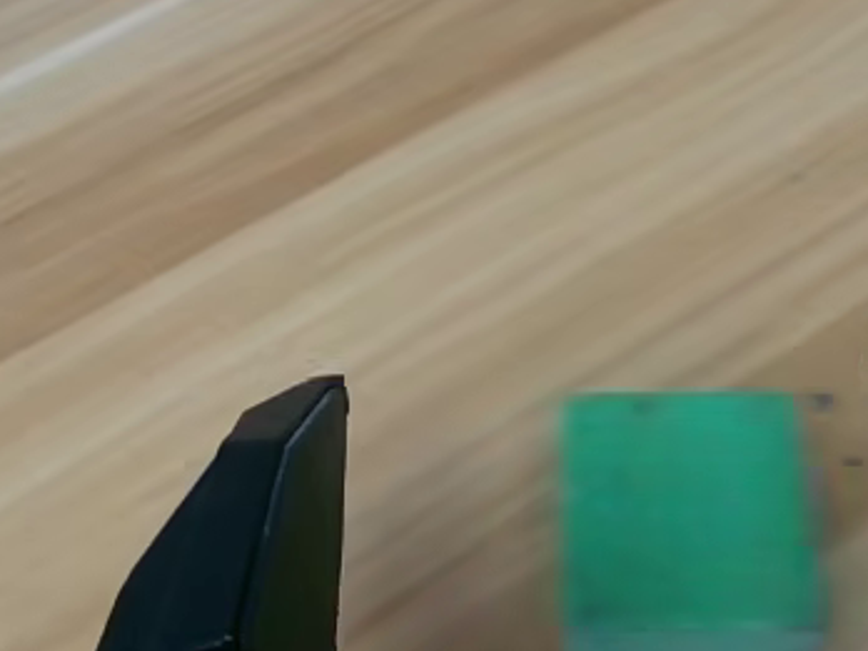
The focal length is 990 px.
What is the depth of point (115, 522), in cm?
20.5
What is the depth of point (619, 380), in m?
0.211
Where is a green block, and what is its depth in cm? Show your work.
Pixel: (694, 577)
Edges: (564, 533), (814, 533)
Size in pixels = 814 - 564 = 250 px
Real size ≈ 3.8 cm
Distance = focal length · real size / size in pixels = 990 · 3.8 / 250 = 15.0 cm
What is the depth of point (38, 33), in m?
0.278
